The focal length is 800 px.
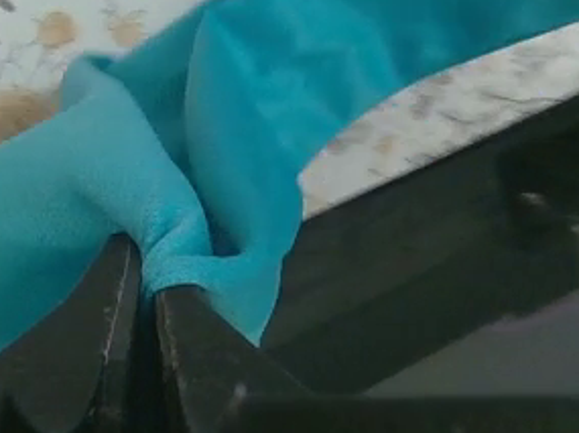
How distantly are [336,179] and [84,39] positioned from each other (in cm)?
17.9

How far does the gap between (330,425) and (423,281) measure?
0.519m

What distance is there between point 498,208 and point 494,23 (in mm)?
286

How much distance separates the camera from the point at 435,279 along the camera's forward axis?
1.803 feet

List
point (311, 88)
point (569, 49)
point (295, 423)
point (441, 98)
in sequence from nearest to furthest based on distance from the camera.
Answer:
1. point (295, 423)
2. point (311, 88)
3. point (441, 98)
4. point (569, 49)

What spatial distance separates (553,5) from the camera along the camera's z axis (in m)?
0.289

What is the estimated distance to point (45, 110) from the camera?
1.339ft

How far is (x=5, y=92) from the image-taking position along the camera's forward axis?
1.300ft

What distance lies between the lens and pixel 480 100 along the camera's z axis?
1.800ft

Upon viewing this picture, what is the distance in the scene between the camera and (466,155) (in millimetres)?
549

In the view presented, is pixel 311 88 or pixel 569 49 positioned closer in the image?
pixel 311 88

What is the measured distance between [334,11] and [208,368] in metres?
0.225

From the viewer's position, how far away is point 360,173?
511 mm

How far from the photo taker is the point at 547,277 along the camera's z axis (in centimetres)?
59.8

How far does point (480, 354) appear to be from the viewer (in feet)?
1.901

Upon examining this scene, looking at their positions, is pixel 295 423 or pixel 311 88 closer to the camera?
pixel 295 423

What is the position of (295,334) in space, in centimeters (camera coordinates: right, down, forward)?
(0.2, 7.2, 50.2)

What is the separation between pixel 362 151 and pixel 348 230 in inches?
1.97

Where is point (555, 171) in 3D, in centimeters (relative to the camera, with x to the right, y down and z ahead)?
(17.9, -3.2, 58.3)

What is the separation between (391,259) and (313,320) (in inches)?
2.58

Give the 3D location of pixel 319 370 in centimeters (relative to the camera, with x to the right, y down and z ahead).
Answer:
(1.7, 9.5, 51.4)

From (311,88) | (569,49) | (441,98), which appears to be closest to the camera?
(311,88)
